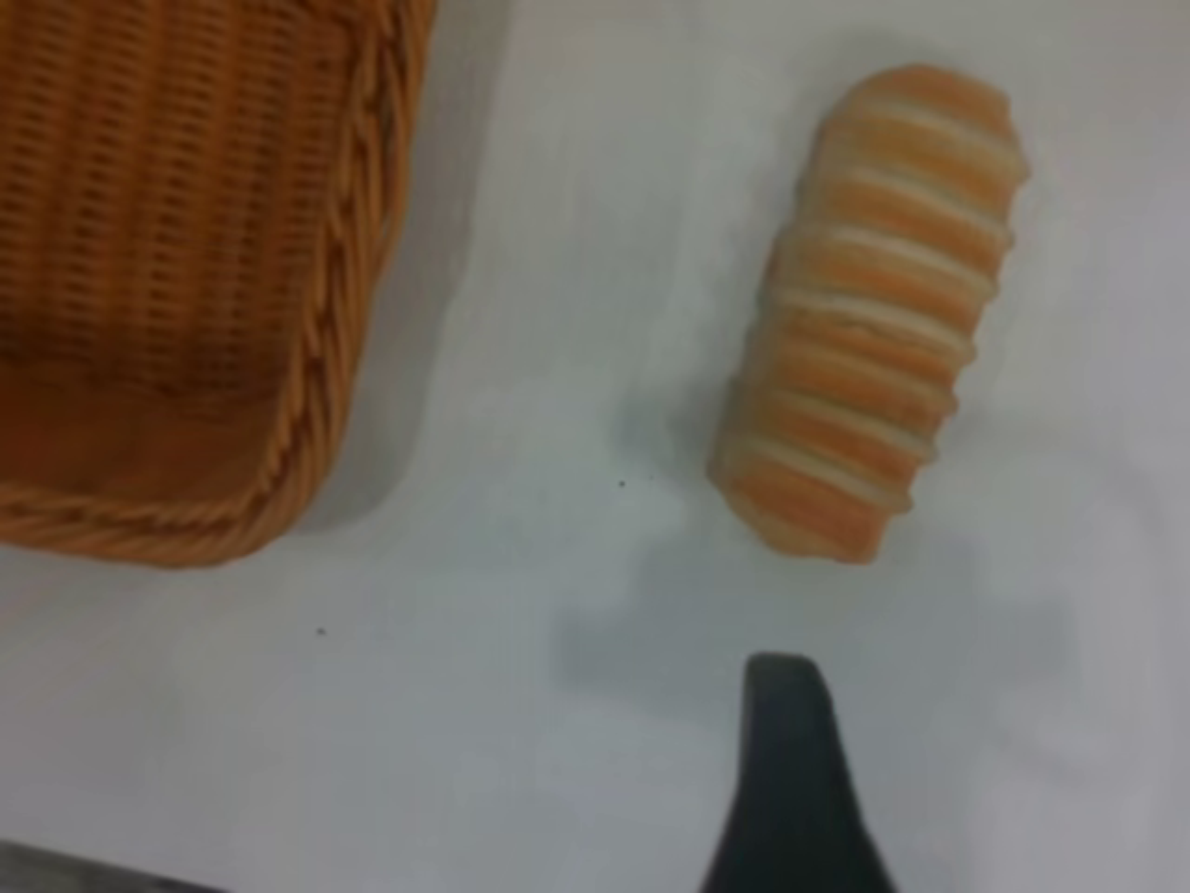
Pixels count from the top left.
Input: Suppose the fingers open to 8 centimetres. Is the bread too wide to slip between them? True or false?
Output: False.
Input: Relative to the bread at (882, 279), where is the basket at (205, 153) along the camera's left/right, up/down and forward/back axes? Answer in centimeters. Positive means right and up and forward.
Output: (-19.6, 4.3, 3.5)
